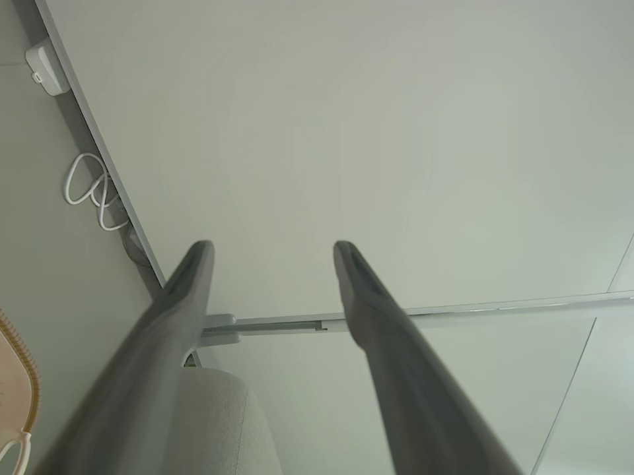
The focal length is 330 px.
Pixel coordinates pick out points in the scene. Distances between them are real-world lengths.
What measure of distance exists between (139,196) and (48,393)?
1.443 ft

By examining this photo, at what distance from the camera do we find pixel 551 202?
0.762 meters

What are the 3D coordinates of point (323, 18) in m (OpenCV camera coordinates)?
(0.013, -0.388, 0.556)

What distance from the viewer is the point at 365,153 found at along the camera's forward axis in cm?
69.3

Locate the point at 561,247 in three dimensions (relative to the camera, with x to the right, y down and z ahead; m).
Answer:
(0.593, 0.024, 0.830)

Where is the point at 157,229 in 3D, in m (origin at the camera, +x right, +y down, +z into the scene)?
(-0.404, -0.021, 0.784)

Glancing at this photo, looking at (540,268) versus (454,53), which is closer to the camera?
(454,53)

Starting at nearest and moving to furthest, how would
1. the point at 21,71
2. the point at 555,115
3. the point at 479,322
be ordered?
the point at 21,71
the point at 555,115
the point at 479,322

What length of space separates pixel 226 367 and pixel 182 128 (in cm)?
80.3

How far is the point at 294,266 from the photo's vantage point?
85.4cm

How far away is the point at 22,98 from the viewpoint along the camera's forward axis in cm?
53.9

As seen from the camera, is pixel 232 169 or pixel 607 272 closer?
pixel 232 169

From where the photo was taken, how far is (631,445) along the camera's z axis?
49.81 inches

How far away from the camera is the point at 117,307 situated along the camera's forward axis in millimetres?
777

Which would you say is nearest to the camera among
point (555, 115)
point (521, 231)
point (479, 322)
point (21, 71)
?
point (21, 71)

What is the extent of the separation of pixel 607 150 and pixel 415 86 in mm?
433

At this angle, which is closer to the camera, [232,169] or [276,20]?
[276,20]

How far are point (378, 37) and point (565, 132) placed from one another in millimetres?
429

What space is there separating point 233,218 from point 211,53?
0.359 m

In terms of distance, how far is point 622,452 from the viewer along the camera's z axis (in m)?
1.287

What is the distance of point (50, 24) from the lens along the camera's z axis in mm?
532

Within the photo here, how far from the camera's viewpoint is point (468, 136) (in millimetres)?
680

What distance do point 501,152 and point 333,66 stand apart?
15.47 inches
